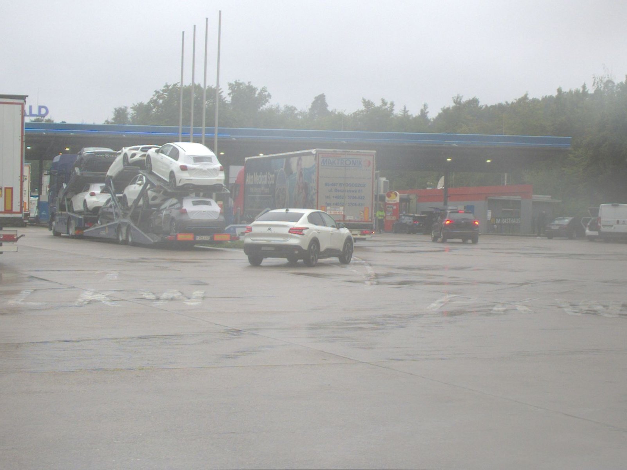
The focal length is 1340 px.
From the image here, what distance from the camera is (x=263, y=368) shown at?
12370 millimetres

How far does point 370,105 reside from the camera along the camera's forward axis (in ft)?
181

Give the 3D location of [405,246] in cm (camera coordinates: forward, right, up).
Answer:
(5517, 377, -48)

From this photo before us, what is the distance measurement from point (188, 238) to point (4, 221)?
13914 millimetres

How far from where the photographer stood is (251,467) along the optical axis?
775 centimetres

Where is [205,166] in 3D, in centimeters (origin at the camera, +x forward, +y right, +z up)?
(4532, -365, 231)

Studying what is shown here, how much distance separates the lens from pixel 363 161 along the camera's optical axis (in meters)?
55.3

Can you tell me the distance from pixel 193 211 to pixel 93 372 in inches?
1329

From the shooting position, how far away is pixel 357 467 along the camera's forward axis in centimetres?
787

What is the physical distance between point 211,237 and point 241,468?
37637 mm

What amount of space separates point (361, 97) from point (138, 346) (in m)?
41.6

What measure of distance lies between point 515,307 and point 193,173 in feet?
84.2

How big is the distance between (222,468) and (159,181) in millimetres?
40548

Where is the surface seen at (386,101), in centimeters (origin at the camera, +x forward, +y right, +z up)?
(5512, 302, 545)

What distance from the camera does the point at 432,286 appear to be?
25.8 meters

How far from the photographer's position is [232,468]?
25.3 feet

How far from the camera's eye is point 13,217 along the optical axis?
104ft

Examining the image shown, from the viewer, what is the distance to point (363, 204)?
55.3 meters
